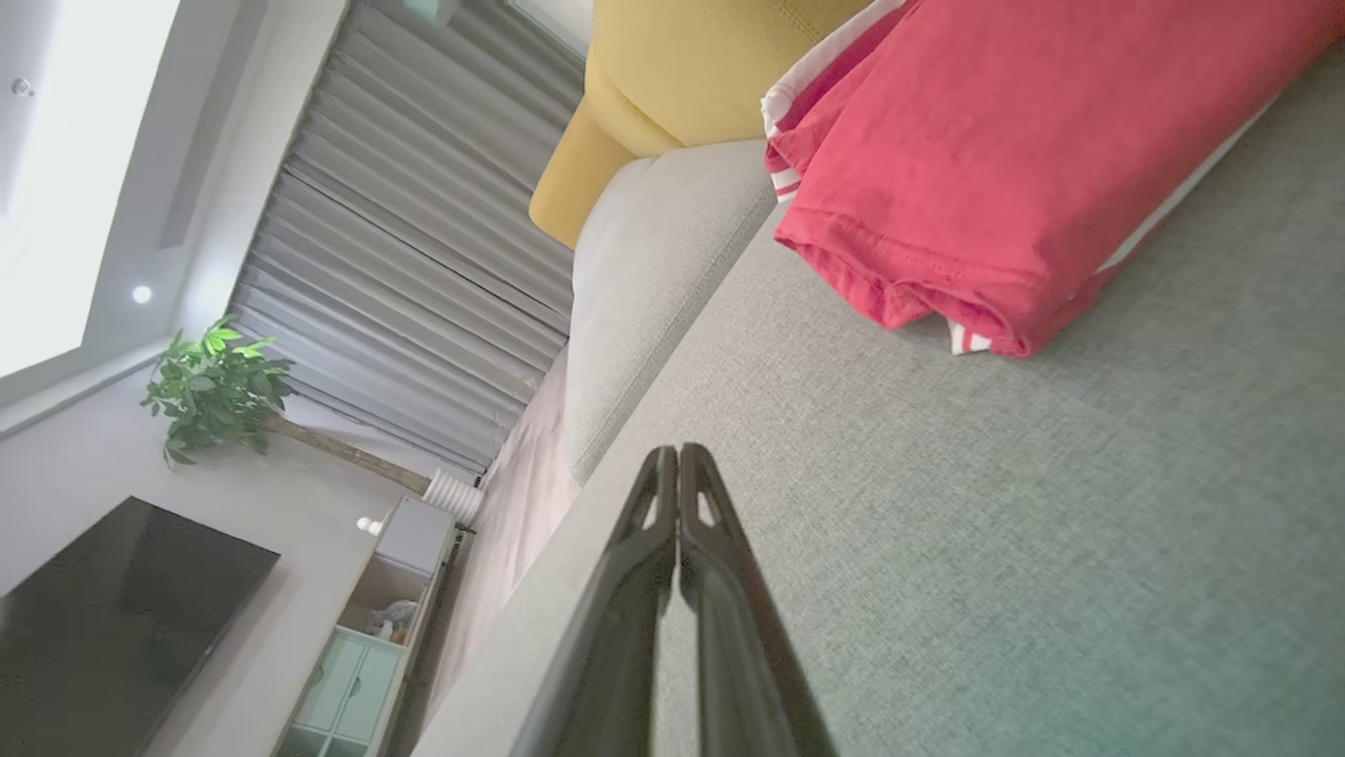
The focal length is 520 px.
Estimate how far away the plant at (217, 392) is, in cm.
276.6
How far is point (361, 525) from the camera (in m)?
2.907
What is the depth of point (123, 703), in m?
1.645
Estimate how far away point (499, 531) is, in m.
2.550
